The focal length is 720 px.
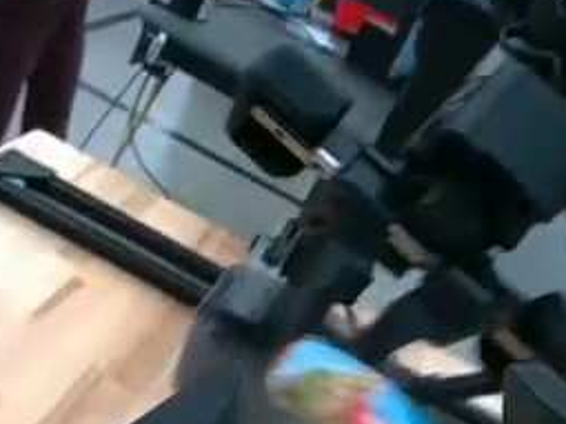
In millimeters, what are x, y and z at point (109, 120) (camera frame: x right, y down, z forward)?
(-625, -325, 2669)

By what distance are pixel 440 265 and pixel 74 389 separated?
42.1 centimetres

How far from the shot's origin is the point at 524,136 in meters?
0.238

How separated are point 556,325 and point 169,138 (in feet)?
8.418

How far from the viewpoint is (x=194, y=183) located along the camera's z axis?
255.5 centimetres

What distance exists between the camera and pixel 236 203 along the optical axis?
2.567 metres

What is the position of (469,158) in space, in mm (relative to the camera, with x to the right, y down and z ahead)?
(69, -19, 265)

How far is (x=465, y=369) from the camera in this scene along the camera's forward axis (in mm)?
856

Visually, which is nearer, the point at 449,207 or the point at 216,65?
the point at 449,207

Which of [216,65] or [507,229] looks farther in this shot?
[216,65]

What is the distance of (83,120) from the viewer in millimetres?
2582

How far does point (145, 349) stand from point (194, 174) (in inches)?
76.62

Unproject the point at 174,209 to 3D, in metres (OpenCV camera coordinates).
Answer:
(-0.135, -0.001, 0.907)

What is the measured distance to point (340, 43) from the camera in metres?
1.267

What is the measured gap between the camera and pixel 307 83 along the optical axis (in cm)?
27.8

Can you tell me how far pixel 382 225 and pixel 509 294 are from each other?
6.0cm

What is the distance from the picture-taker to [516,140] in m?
0.238

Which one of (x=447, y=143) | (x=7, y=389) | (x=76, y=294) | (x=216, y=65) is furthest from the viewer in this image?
(x=216, y=65)

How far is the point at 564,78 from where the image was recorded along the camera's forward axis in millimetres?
285

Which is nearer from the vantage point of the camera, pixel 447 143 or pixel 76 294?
pixel 447 143

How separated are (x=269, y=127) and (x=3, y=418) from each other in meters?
0.385

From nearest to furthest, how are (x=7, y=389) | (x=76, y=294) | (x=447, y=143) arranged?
(x=447, y=143) < (x=7, y=389) < (x=76, y=294)

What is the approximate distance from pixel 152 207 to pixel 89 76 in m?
2.150
